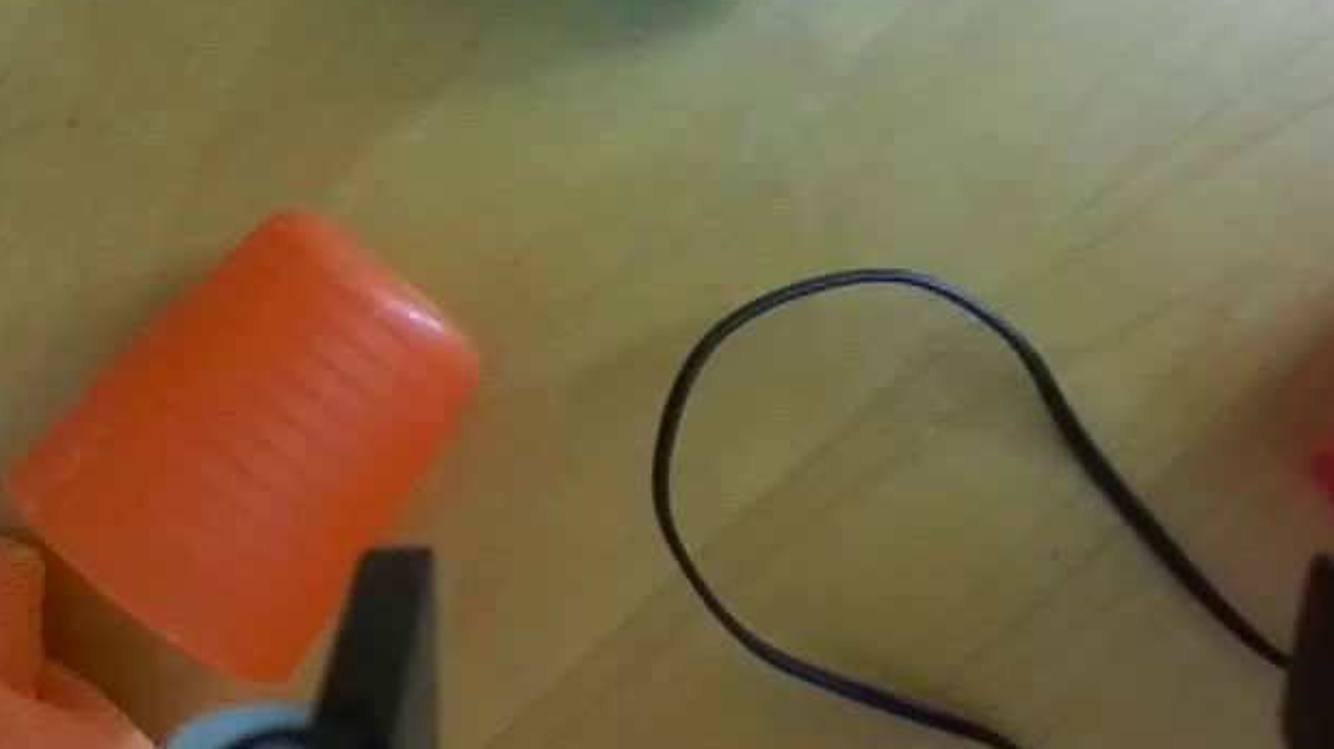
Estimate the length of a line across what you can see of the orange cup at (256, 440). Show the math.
True span ≈ 8.7 cm
Opposite edges: (120, 611), (393, 270)
Span in the image = √((393 - 120)² + (611 - 270)²) = 437 px
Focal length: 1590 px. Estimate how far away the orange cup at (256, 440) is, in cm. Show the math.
Distance = focal length · true span / span in the image = 1590 · 8.7 / 437 = 31.7 cm
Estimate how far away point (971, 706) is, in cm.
38.9
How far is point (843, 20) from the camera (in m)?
0.365
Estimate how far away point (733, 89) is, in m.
0.368
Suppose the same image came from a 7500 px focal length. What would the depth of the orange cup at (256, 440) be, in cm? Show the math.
Distance = focal length · true span / span in the image = 7500 · 8.7 / 437 = 149.3 cm
